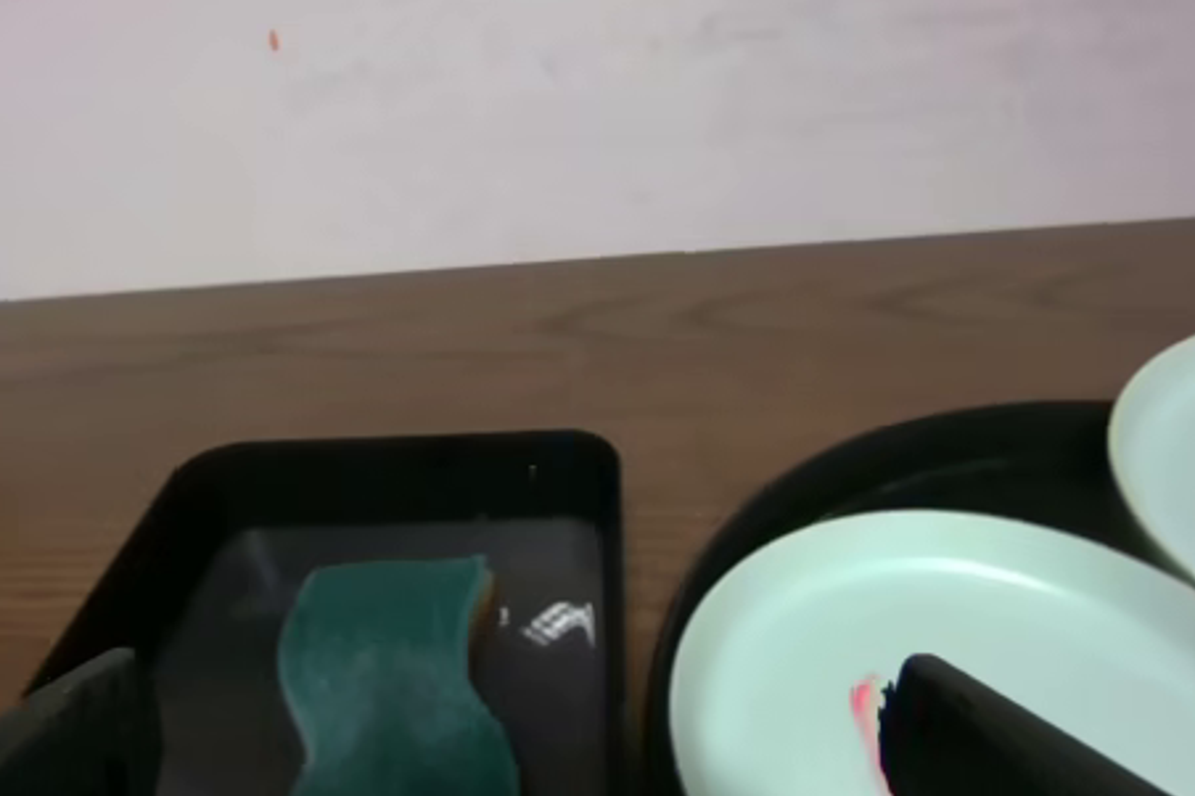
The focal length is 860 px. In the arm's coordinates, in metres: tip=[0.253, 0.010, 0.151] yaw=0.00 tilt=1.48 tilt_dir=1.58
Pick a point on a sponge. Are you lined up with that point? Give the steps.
Sponge: at (405, 792)
Spot straight below the gripper: below the picture
Offset right in the picture ≈ -0.043 m
Offset up in the picture ≈ 0.082 m
Picture right, in the arm's axes = (cos(yaw), sin(yaw)) = (cos(0.00), sin(0.00)) = (1.000, 0.000)
Picture up, in the arm's axes = (-sin(yaw), cos(yaw)) = (0.000, 1.000)
Move = offset right × picture right + offset up × picture up = -0.043 × (1.000, 0.000) + 0.082 × (0.000, 1.000) = (-0.043, 0.082) m
New position = tip + move = (0.253, 0.010) + (-0.043, 0.082) = (0.210, 0.092) m
Length of the move = √((-0.043)² + 0.082²) = 0.093 m
Lined up (within 0.02 m)? 0.093 ≥ 0.02, so no
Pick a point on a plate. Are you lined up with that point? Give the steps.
Plate: at (1053, 617)
Spot straight below the gripper: below the picture
Offset right in the picture ≈ 0.171 m
Offset up in the picture ≈ 0.148 m
Picture right, in the arm's axes = (cos(yaw), sin(yaw)) = (cos(0.00), sin(0.00)) = (1.000, 0.000)
Picture up, in the arm's axes = (-sin(yaw), cos(yaw)) = (0.000, 1.000)
Move = offset right × picture right + offset up × picture up = 0.171 × (1.000, 0.000) + 0.148 × (0.000, 1.000) = (0.171, 0.148) m
New position = tip + move = (0.253, 0.010) + (0.171, 0.148) = (0.424, 0.158) m
Length of the move = √(0.171² + 0.148²) = 0.226 m
Lined up (within 0.02 m)? 0.226 ≥ 0.02, so no
